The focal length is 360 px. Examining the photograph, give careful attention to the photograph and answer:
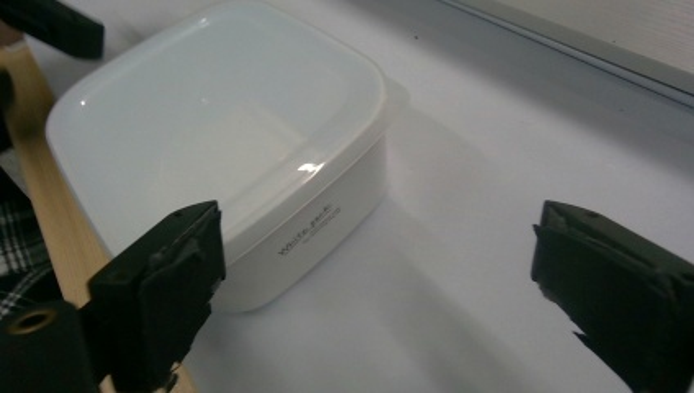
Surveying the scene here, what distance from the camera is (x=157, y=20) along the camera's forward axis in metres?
0.309

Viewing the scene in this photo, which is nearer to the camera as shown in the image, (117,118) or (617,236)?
(617,236)

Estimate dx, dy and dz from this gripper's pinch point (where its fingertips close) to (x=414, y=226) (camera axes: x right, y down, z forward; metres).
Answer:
(0.023, 0.008, 0.055)

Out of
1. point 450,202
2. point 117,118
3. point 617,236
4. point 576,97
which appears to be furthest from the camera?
point 576,97

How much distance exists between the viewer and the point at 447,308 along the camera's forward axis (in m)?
0.146

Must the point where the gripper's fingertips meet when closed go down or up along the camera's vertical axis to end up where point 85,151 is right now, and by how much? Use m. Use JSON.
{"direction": "up", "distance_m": 0.024}

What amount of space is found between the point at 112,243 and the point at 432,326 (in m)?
0.117

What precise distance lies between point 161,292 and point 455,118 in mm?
173

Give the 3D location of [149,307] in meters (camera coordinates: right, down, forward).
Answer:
(-0.036, 0.020, 0.065)

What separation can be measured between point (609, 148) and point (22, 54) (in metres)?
0.493

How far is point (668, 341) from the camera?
2.23 inches

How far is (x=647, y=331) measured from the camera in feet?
0.193

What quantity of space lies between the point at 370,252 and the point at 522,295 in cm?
6.5

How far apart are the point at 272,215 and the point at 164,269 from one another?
0.151 ft

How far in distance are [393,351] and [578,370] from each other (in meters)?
0.067

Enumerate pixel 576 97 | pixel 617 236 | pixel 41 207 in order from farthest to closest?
pixel 41 207 > pixel 576 97 > pixel 617 236

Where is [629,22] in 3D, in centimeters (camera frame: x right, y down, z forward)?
(15.6, -9.6, 19.5)

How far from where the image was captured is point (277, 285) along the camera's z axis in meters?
0.153

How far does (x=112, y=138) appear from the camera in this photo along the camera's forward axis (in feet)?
0.455

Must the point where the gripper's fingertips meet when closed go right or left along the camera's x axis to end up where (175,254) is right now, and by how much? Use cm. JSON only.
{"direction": "left", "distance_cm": 4.4}

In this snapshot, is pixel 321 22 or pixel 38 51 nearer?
pixel 321 22

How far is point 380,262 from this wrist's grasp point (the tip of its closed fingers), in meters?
0.055

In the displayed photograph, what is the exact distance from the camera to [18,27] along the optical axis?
16.2 cm

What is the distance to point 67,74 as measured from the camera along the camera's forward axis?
28.7 cm

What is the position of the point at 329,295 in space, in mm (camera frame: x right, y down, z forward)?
(-7, 44, 157)

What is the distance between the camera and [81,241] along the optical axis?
8.10 inches

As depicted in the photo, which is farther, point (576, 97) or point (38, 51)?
point (38, 51)
